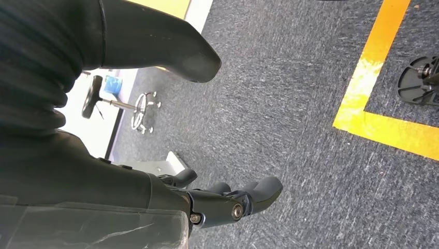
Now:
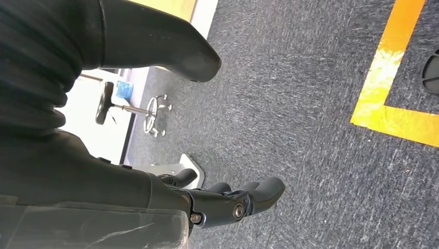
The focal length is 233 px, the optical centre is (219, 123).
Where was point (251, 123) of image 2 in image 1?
[239, 123]
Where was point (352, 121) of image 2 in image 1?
[334, 124]
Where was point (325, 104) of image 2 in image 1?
[310, 107]
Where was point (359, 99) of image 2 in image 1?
[341, 104]
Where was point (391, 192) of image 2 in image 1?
[366, 192]
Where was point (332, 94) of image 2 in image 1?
[317, 98]
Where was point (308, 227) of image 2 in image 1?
[289, 225]
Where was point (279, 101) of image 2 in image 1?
[267, 103]
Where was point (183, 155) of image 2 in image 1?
[170, 153]
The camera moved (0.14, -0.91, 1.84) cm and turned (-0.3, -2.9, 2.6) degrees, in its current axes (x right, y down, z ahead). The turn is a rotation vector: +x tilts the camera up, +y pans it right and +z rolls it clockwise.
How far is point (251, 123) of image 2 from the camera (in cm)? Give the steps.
Same point in image 1: (239, 123)
Lens distortion: small
Without the rotation = (239, 123) rotated by (0.3, 2.9, -2.6) degrees = (251, 121)
Parallax in y = 121 − 123 = -2 px, too small to triangulate
Depth ≈ 95.3 cm
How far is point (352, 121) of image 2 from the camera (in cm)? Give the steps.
Same point in image 1: (334, 124)
Lens distortion: small
Without the rotation = (334, 124) rotated by (0.3, 2.9, -2.6) degrees = (349, 117)
Parallax in y = 117 − 121 = -4 px, too small to triangulate
Depth ≈ 65.1 cm
